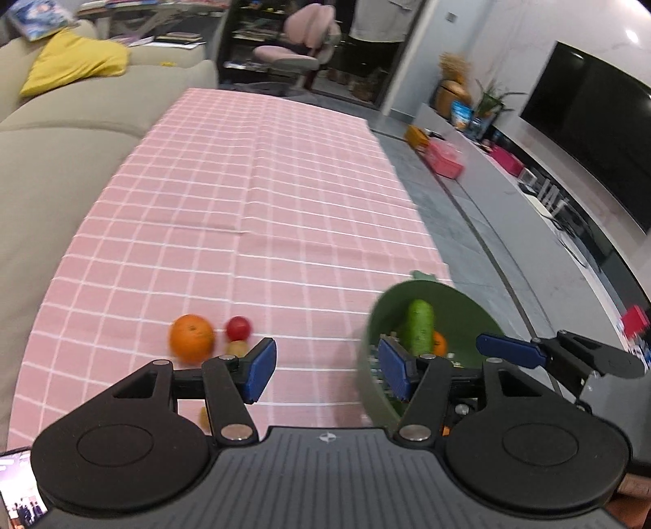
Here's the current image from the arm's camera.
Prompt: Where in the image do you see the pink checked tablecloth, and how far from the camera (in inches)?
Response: (x=261, y=195), 18.3 in

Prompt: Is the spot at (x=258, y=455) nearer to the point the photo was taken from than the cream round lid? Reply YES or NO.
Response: The camera can't see the cream round lid from here.

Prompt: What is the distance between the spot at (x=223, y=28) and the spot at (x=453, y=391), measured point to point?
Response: It's about 111.5 in.

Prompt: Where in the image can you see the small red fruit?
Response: (x=238, y=327)

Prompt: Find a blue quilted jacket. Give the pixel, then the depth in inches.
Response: I can't see the blue quilted jacket here.

